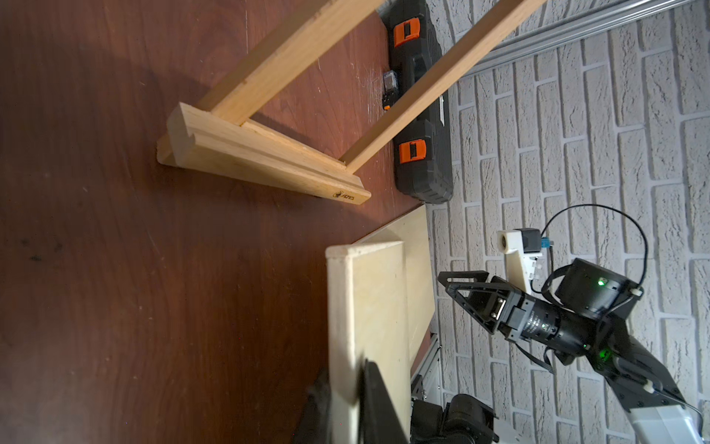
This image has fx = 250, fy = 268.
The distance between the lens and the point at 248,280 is 21 cm.
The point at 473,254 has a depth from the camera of 71 cm.
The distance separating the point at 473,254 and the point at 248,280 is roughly 66 cm.
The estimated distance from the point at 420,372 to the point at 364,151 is 54 cm.
